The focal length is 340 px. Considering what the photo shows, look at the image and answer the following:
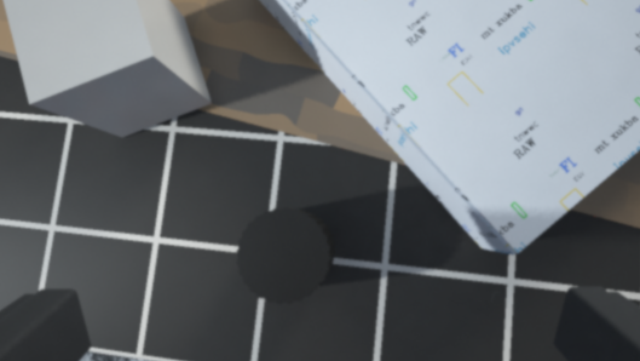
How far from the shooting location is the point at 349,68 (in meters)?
0.117

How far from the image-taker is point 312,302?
0.450ft

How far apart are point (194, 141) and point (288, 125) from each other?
42mm

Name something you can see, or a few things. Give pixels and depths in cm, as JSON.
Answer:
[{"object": "block", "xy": [103, 49], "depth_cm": 11.1}]

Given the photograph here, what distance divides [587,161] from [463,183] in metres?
0.038

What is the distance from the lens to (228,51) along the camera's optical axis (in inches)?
6.04

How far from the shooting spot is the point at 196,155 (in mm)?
150

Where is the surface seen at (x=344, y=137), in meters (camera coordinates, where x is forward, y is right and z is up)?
(0.143, 0.010, 0.018)

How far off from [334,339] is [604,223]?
0.115 metres

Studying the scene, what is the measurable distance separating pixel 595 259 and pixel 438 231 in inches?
2.35

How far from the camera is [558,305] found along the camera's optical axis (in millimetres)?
127

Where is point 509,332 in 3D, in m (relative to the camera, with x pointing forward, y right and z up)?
(0.128, 0.073, -0.058)

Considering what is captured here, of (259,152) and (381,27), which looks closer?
(381,27)

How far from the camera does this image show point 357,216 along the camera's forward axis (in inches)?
5.48

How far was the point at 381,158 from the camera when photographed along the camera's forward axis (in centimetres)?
14.0

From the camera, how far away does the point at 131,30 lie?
0.363 ft

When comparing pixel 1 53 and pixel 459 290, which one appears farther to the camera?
pixel 1 53
